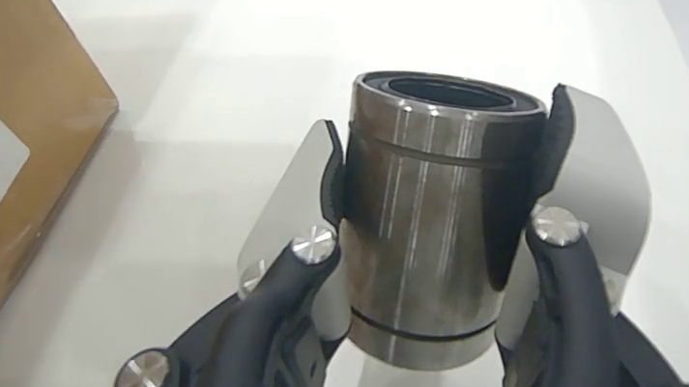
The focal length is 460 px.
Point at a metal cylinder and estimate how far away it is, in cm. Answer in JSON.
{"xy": [439, 152], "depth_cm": 9.4}
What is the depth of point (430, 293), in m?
0.103
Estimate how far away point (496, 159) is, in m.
0.095
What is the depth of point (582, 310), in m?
0.072
